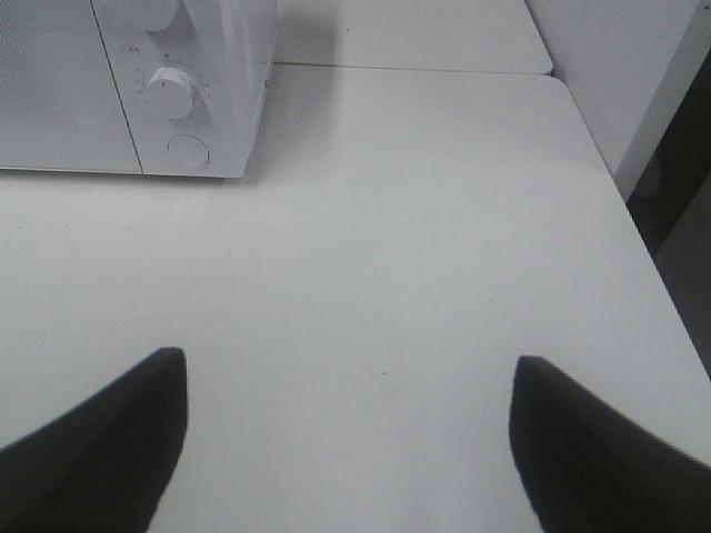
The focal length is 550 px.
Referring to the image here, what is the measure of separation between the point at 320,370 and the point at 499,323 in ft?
0.453

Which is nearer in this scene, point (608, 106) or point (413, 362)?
point (413, 362)

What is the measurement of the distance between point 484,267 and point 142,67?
30.9 centimetres

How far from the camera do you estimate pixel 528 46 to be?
0.713 metres

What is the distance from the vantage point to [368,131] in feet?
1.894

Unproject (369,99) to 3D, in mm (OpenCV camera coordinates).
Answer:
(15, -164, 619)

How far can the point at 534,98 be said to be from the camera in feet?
2.077

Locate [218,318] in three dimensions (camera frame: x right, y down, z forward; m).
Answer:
(-0.101, 0.053, 0.408)

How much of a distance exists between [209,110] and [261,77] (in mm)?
135

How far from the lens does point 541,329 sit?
0.413m

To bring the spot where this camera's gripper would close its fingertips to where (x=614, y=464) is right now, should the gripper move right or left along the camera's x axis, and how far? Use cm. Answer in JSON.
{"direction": "right", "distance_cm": 3.8}

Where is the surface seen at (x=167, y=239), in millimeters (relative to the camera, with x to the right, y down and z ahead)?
(-156, -6, 461)

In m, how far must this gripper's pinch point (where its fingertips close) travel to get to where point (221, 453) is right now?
0.252

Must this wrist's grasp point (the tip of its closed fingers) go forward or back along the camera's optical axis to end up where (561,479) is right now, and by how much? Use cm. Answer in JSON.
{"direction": "back", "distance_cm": 2.1}

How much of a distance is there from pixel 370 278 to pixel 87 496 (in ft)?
1.210

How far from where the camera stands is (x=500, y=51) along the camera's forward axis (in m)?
0.701

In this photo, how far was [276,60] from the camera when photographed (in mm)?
668

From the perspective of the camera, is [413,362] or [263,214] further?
[263,214]

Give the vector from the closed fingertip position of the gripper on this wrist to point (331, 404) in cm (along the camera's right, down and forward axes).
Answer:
(-1.6, 7.2, 24.3)

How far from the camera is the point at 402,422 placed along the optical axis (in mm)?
357

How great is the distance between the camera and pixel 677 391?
0.384 m

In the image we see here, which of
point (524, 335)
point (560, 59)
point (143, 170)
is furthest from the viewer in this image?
point (560, 59)

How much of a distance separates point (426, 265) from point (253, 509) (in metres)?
0.221

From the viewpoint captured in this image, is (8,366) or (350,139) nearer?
(8,366)

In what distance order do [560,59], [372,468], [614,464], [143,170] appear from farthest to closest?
[560,59] > [143,170] > [372,468] > [614,464]

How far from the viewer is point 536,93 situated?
63.8 centimetres

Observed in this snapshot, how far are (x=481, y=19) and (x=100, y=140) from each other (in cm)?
52.6
